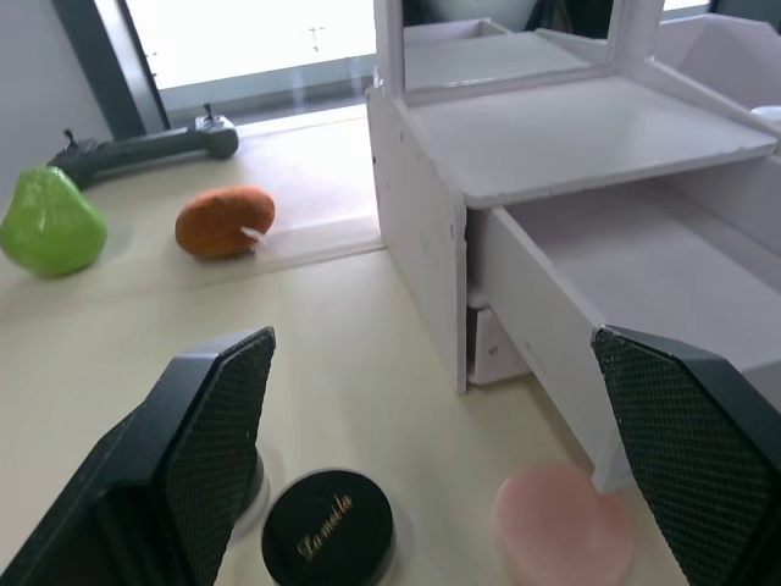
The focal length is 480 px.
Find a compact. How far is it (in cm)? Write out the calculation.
Location: (330, 534)
Edges: (264, 528), (393, 528)
Size in the image = 393 - 264 = 129 px
True size: about 5.3 cm
Depth = focal length * true size / size in the image = 480 * 5.3 / 129 = 19.7 cm
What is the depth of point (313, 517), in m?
0.195
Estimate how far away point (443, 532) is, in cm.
20.5
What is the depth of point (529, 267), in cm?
17.9
